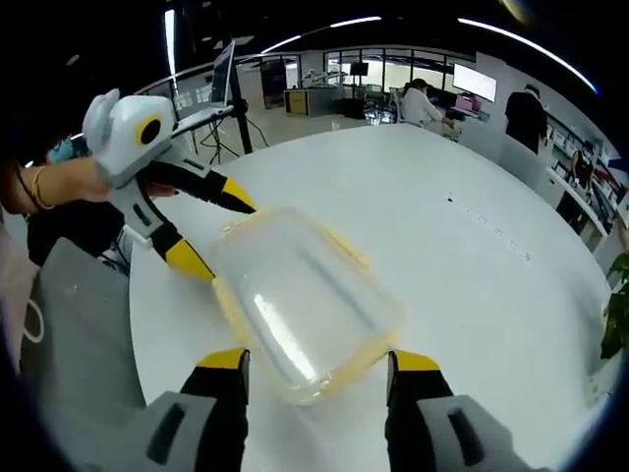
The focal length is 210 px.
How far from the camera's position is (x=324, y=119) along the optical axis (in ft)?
11.73

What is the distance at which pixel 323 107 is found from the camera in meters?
3.73

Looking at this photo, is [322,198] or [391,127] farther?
[391,127]

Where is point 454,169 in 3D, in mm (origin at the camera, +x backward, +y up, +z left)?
(-462, 234, -396)

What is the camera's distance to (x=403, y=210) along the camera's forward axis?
32.1 cm

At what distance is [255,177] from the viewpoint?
422mm

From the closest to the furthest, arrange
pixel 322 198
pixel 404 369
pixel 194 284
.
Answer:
pixel 404 369 < pixel 194 284 < pixel 322 198

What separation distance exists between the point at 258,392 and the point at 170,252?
5.67 inches

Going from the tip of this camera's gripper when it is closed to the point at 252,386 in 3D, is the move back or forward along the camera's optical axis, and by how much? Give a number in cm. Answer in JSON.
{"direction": "forward", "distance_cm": 2.4}

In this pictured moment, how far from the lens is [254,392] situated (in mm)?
150

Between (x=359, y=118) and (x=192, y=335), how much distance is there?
15.352 ft

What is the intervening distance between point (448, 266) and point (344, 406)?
0.21 metres

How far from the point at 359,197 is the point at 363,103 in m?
4.53

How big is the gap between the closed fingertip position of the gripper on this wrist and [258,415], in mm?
109

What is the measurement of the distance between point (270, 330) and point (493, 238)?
390 millimetres

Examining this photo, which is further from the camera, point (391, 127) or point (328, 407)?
point (391, 127)

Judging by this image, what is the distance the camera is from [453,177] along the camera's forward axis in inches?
16.74

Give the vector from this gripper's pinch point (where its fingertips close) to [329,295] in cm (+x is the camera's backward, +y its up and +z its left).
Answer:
(-7.2, 1.2, -0.2)

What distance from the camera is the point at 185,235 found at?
0.988 feet

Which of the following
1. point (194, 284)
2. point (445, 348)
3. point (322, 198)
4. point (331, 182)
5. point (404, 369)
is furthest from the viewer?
point (331, 182)

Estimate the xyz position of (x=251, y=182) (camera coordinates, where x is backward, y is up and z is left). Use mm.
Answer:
(-407, 146, 138)

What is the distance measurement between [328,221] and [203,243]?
195mm

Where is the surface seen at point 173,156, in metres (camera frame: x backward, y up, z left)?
(-0.161, 0.098, 0.148)

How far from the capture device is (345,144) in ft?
1.82

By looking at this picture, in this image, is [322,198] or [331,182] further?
[331,182]

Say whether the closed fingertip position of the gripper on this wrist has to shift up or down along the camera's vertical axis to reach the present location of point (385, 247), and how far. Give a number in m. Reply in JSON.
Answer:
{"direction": "up", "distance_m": 0.061}

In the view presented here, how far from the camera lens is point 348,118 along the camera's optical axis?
143.72 inches
